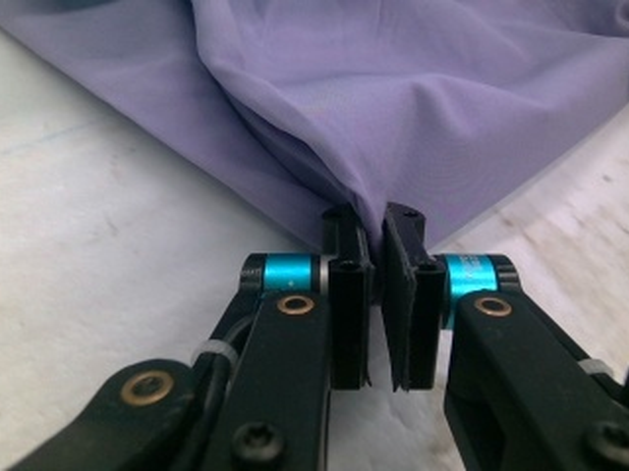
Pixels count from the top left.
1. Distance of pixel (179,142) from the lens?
It's 113 millimetres away.
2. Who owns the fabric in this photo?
The photo can't show who owns the fabric, so I can't tell.
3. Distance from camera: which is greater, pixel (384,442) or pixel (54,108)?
Pixel (54,108).
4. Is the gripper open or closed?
The gripper is nearly closed, with its two jaws close together.
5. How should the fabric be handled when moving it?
Lift it slowly and gently so that it doesn't snag or bunch up.
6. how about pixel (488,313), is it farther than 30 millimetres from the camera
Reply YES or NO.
YES
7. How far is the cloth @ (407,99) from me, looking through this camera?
It's about 123 millimetres away.
